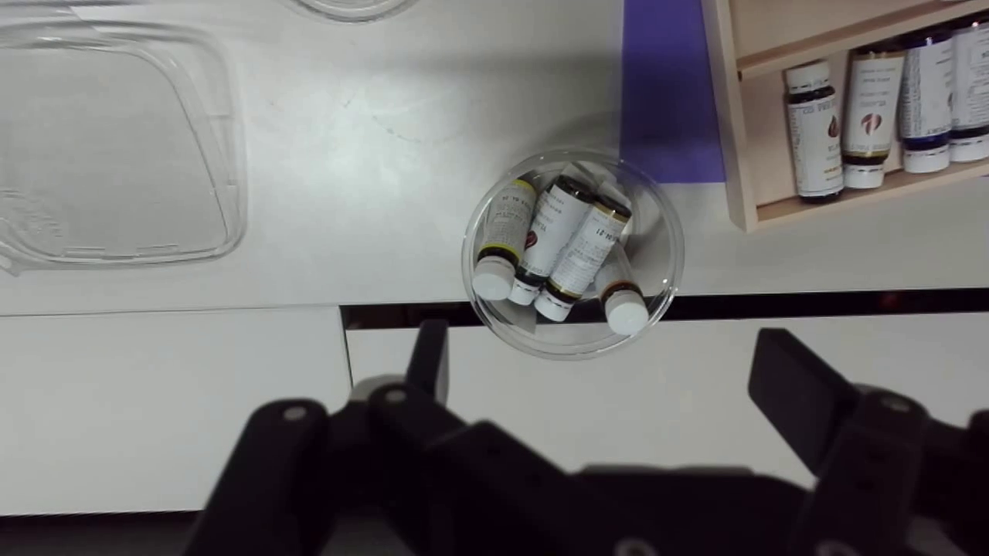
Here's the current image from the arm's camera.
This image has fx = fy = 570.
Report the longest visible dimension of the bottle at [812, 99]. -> Measured end to end, the bottle at [812, 99] is approximately 0.08 metres.
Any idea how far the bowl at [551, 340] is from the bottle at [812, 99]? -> Going straight from the bowl at [551, 340] to the bottle at [812, 99] covers 0.20 metres.
